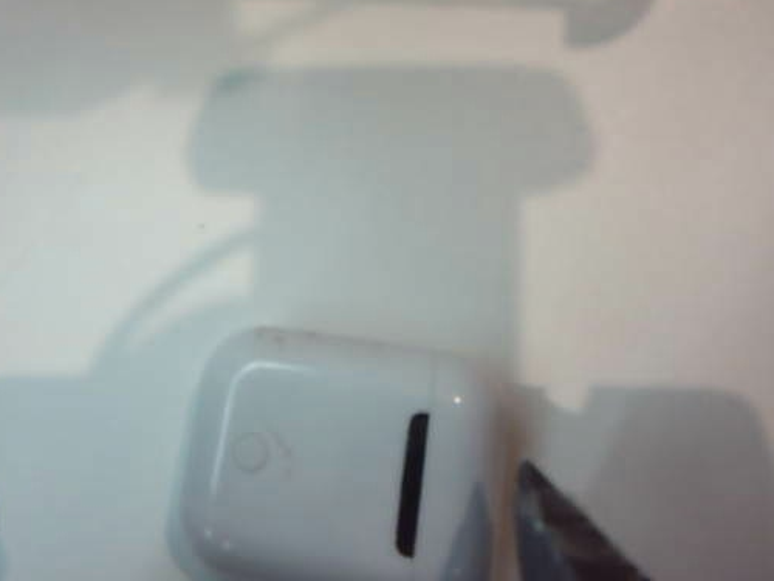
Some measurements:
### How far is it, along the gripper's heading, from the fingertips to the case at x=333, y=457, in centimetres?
1.5 centimetres

